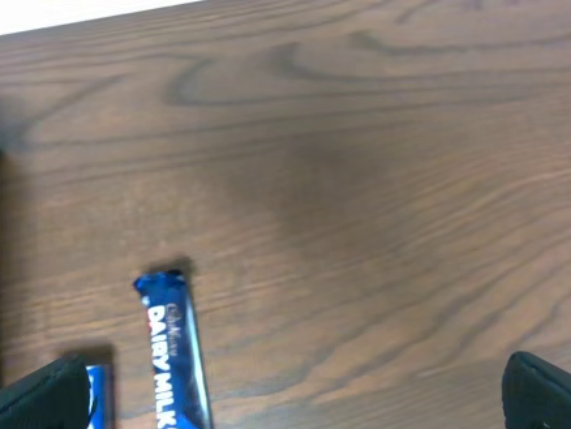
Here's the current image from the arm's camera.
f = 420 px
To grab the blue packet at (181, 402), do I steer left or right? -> left
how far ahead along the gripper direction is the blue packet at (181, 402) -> 0.121 m
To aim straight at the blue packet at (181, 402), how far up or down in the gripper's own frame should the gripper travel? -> down: 0.132 m
